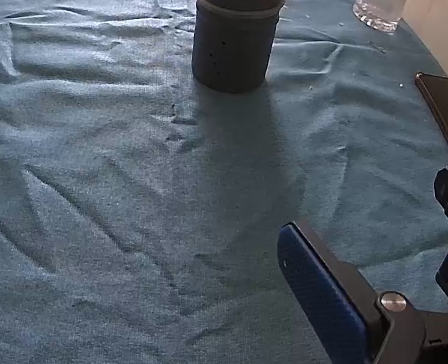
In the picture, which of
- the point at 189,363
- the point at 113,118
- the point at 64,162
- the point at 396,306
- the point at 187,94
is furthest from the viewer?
the point at 187,94

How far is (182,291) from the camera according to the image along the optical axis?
22.9 cm

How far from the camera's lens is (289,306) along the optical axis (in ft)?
0.777

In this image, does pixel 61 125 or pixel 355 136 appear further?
pixel 355 136

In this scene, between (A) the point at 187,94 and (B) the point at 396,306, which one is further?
(A) the point at 187,94

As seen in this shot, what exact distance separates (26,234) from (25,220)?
1.2 centimetres

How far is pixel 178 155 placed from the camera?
29.2 centimetres

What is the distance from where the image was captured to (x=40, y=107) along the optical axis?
0.290 meters

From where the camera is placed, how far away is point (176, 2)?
43.9 centimetres

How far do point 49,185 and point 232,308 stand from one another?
0.155m

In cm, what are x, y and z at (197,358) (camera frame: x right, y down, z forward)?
(-0.9, 10.6, 20.6)

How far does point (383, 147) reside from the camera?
13.63 inches

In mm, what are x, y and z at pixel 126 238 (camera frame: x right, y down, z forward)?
(-64, 39, 242)

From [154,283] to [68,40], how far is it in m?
0.282

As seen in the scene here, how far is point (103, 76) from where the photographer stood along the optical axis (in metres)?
0.328

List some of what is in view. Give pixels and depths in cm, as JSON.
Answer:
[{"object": "holder", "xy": [236, 38], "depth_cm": 29.9}]

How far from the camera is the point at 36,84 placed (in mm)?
303

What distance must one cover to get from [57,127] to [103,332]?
0.570 feet
